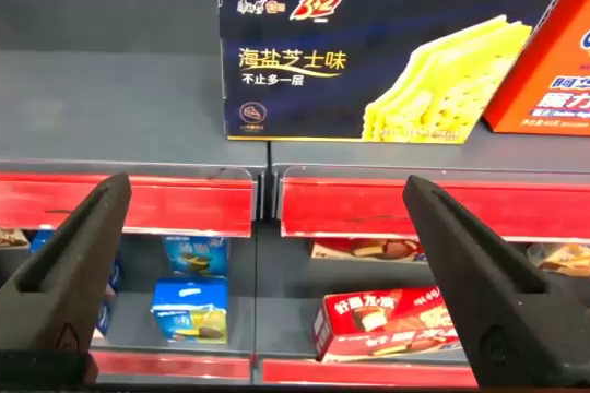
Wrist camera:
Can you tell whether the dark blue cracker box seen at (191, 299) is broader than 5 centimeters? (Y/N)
Y
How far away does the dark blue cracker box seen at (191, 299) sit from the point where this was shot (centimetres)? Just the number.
48.4
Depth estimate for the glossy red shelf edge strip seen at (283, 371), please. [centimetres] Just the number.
55.3
